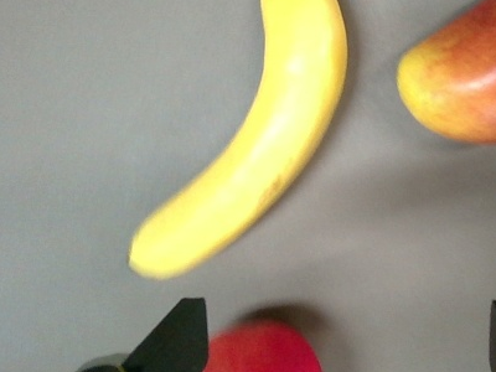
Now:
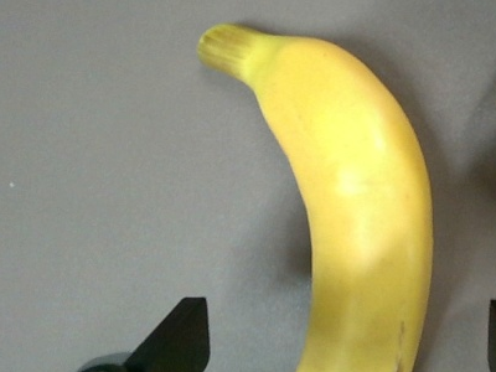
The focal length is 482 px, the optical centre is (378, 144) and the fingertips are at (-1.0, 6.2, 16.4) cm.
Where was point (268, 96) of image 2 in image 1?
out of view
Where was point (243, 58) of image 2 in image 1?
out of view
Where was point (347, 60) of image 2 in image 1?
out of view
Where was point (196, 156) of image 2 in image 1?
[199, 2]
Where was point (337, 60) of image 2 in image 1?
out of view
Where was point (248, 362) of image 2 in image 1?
[179, 150]
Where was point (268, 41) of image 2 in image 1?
out of view
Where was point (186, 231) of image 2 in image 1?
[172, 48]
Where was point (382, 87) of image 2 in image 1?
[341, 20]
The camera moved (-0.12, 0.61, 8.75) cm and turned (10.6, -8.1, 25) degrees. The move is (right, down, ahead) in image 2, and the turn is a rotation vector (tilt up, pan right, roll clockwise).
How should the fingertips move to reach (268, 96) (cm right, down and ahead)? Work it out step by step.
Same point in image 1: out of view, so can't triangulate
Depth ≈ 15.0 cm
Right of the camera = (x − centre x) × depth / focal length = (268 − 378) × 15.0 / 482 = -3.4 cm
Down from the camera = (y − centre y) × depth / focal length = (96 − 144) × 15.0 / 482 = -1.5 cm
Offset = (right, down, depth) − fingertips = (-3.4, -1.5, 15.0) − (-1.0, 6.2, 16.4) = (-2.4, -7.7, -1.4) cm
Between the fingers? no
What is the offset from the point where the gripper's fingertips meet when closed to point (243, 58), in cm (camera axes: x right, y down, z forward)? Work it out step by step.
Same point in image 1: out of view, so can't triangulate
Depth ≈ 15.7 cm
Right of the camera = (x − centre x) × depth / focal length = (243 − 378) × 15.7 / 482 = -4.4 cm
Down from the camera = (y − centre y) × depth / focal length = (58 − 144) × 15.7 / 482 = -2.8 cm
Offset = (right, down, depth) − fingertips = (-4.4, -2.8, 15.7) − (-1.0, 6.2, 16.4) = (-3.4, -9.0, -0.7) cm
Between the fingers? no
